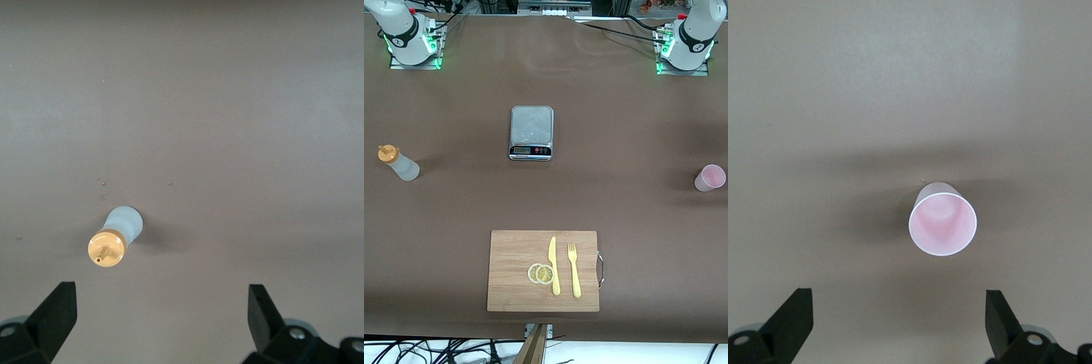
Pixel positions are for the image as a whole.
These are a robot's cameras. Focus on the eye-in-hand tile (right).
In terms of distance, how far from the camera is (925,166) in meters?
0.389

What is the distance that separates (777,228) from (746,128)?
14.0cm

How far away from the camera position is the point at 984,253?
0.426 metres

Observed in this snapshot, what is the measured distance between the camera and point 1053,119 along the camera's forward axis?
37.0 centimetres

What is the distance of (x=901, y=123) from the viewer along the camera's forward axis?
0.373 meters

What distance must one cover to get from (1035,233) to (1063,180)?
0.084 metres

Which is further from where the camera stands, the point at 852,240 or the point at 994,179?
the point at 852,240

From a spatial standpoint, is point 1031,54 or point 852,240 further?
point 852,240

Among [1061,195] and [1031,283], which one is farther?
[1031,283]

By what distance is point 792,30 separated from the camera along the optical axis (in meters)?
0.343

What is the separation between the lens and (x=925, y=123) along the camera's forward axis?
0.373 meters

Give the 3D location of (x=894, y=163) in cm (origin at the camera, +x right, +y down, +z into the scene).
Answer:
(-2.0, -2.4, 38.8)

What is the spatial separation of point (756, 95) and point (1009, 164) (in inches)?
13.02

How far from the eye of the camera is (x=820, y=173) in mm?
392

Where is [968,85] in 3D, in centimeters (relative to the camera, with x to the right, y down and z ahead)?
(7.1, -11.8, 36.0)

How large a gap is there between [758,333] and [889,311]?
373 millimetres

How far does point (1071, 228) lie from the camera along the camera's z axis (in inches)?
16.28
